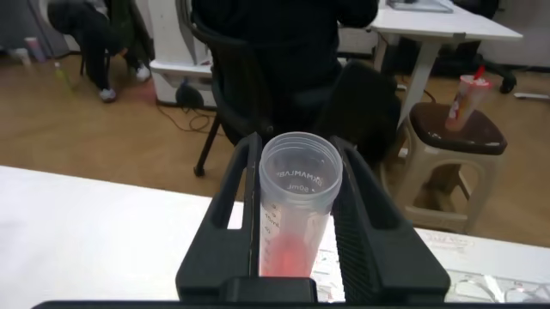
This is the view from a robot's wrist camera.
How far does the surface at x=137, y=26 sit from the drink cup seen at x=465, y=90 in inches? ~88.3 in
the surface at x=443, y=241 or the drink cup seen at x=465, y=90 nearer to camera The surface at x=443, y=241
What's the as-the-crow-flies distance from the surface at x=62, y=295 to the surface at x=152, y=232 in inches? ~3.9 in
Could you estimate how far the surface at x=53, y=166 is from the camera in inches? ~57.8 in
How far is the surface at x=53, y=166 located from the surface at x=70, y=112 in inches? ~24.3 in
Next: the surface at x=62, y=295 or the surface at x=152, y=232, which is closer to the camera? The surface at x=62, y=295
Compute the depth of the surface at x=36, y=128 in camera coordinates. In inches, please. ~68.6 in
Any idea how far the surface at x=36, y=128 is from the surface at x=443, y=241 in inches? ~87.6 in
